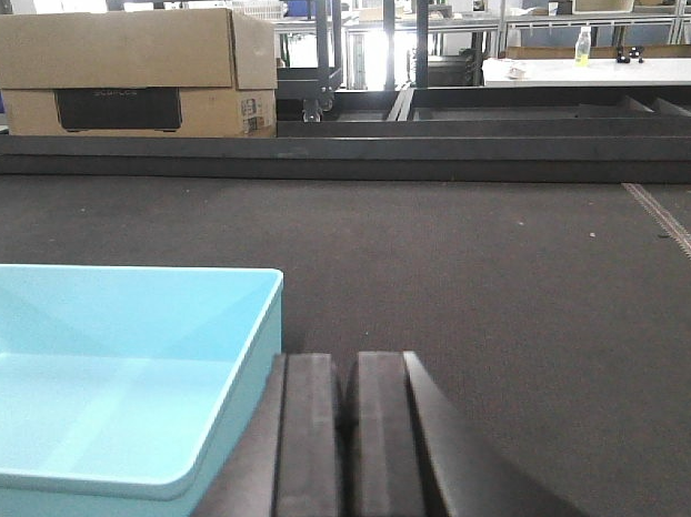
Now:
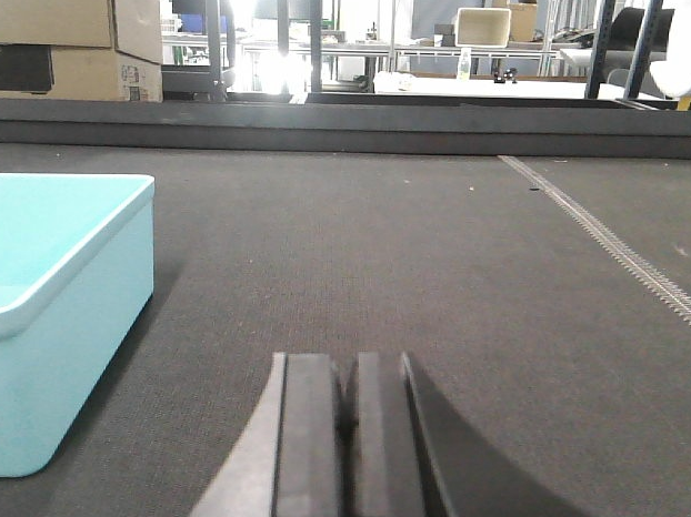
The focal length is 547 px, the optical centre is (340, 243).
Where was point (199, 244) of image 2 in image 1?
[318, 309]
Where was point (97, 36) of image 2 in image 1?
[219, 77]
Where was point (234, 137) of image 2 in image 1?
[345, 168]
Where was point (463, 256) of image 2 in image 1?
[583, 334]
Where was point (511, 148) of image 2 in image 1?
[638, 175]
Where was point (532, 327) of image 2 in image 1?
[658, 439]
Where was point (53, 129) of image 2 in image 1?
[183, 164]
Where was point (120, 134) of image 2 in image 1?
[240, 168]
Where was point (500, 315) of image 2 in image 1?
[623, 420]
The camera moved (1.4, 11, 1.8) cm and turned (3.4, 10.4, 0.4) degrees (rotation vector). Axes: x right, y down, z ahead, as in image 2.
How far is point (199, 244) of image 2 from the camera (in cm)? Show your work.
In image 1: (318, 309)
Lens distortion: small
With the camera's turn undone = (318, 309) rotated by (-3.4, -10.4, -0.4) degrees = (217, 345)
Disparity in y = 345 - 244 = 101 px
Pixels from centre = 345 - 243 = 102 px
Depth = (focal length * move down - pixels from centre * move ahead) / disparity = (547 * 11 - 102 * 1.8) / 101 = (6017 - 183.6) / 101 = 5833.4 / 101 = 57.8 cm
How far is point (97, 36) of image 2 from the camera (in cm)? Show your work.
In image 1: (219, 77)
Lens distortion: small
With the camera's turn undone = (219, 77) rotated by (-3.4, -10.4, -0.4) degrees = (111, 104)
Disparity in y = 104 - 36 = 68 px
Pixels from centre = 104 - 243 = -139 px
Depth = (focal length * move down - pixels from centre * move ahead) / disparity = (547 * 11 - (-139) * 1.8) / 68 = (6017 - (-250.2)) / 68 = 6267.2 / 68 = 92.2 cm
